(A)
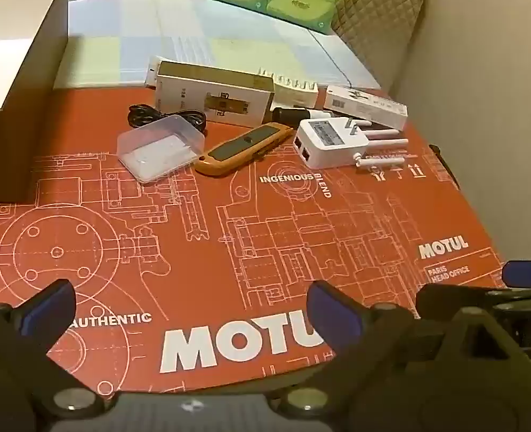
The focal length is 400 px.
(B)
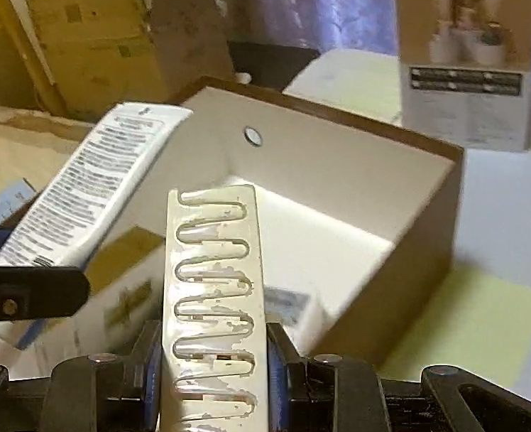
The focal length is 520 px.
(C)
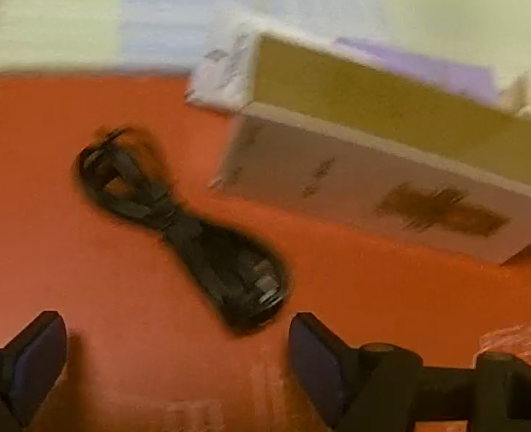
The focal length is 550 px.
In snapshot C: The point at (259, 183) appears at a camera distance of 204mm.
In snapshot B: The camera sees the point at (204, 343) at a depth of 124mm.
